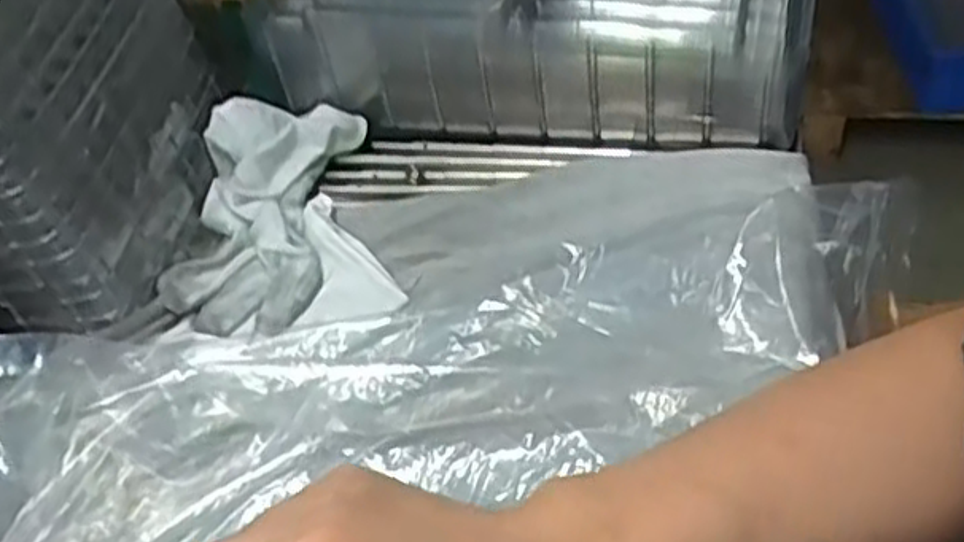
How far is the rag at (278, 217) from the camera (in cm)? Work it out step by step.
Edge pixels: (158, 296), (407, 296)
Physical size ~ 12.0 cm
Size in the image = 407 - 158 = 249 px
Focal length ~ 970 px
Depth = focal length * physical size / size in the image = 970 * 12.0 / 249 = 46.7 cm
